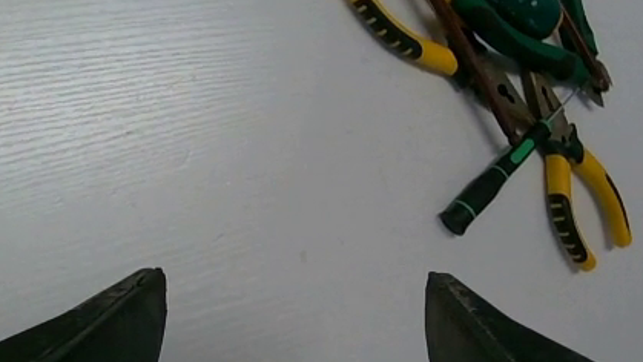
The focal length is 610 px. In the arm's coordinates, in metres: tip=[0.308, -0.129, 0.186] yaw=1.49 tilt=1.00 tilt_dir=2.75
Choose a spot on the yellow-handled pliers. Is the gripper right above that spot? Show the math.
Yellow-handled pliers: pixel (565, 154)
Spot straight below the gripper: (158, 265)
Offset right in the image ≈ 0.268 m
Offset up in the image ≈ 0.072 m
Image right, in the arm's axes = (cos(yaw), sin(yaw)) = (cos(1.49), sin(1.49)) = (0.081, 0.997)
Image up, in the arm's axes = (-sin(yaw), cos(yaw)) = (-0.997, 0.081)
Move = offset right · image right + offset up · image up = 0.268 · (0.081, 0.997) + 0.072 · (-0.997, 0.081) = (-0.050, 0.273) m
New position = tip + move = (0.308, -0.129) + (-0.050, 0.273) = (0.258, 0.144) m
Distance to move = √((-0.050)² + 0.273²) = 0.278 m
Lined up (within 0.02 m)? 0.278 ≥ 0.02, so no
